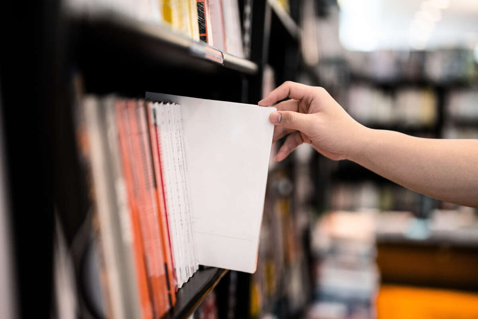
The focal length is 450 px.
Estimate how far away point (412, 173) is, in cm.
66.6
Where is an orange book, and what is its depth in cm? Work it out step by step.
Pixel: (151, 197)
Endpoints: (138, 102), (167, 310)
Span in the image = sqrt((167 - 138)^2 + (310 - 102)^2) = 210 px
Actual span: about 23.0 cm
Distance from the camera = focal length * actual span / span in the image = 450 * 23.0 / 210 = 49.3 cm
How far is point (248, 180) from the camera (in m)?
0.58
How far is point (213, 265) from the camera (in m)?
0.60
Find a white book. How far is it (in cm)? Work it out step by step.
Pixel: (224, 177)
Endpoints: (219, 101), (233, 268)
Span in the image = sqrt((233 - 219)^2 + (268 - 101)^2) = 168 px
Actual span: about 22.0 cm
Distance from the camera = focal length * actual span / span in the image = 450 * 22.0 / 168 = 58.9 cm
